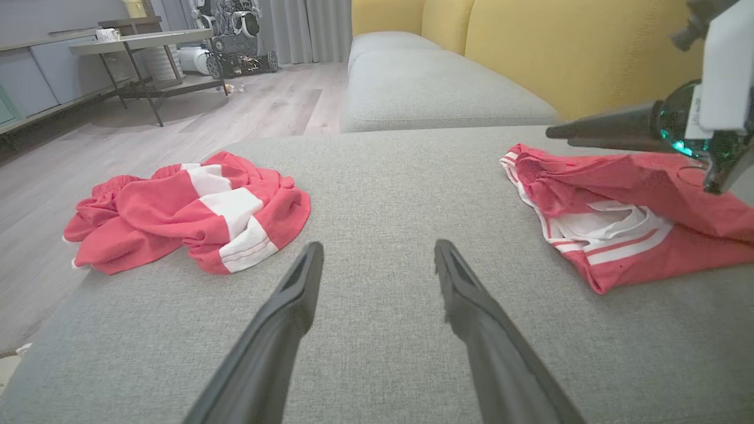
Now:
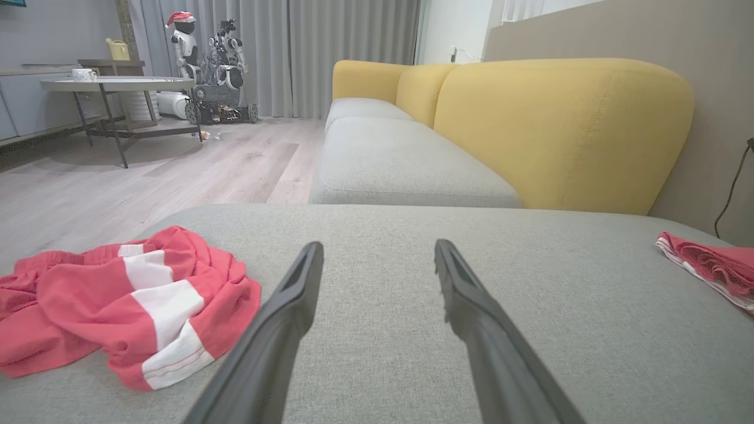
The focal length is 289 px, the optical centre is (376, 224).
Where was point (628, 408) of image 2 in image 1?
[669, 285]
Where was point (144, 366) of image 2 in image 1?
[220, 251]
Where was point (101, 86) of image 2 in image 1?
[126, 44]
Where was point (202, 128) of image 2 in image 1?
[226, 82]
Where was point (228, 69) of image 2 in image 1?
[243, 16]
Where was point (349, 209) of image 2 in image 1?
[383, 133]
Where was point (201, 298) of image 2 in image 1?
[260, 200]
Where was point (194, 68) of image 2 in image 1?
[209, 19]
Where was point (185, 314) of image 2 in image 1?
[249, 212]
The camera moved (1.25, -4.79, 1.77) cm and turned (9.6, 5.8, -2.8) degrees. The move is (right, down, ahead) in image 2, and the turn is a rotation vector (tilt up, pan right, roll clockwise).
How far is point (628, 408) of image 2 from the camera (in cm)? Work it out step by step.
Same point in image 1: (669, 285)
Lens distortion: too large to triangulate
Estimated depth ≈ 22.1 cm
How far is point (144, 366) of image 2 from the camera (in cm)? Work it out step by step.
Same point in image 1: (220, 251)
Lens distortion: too large to triangulate
Estimated depth ≈ 20.0 cm
